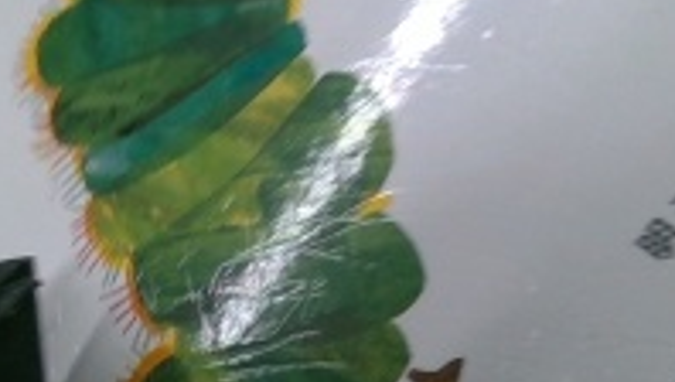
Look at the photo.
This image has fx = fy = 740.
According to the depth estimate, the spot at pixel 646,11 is 3.5 inches from the camera.
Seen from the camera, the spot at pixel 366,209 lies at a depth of 3.4 inches.
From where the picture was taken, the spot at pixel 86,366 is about 3.6 inches away.
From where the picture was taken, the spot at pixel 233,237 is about 3.6 inches away.
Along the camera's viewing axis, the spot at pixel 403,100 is 3.6 inches out.
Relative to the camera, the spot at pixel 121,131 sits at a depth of 4.0 inches.
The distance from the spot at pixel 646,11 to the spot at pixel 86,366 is 3.1 inches.
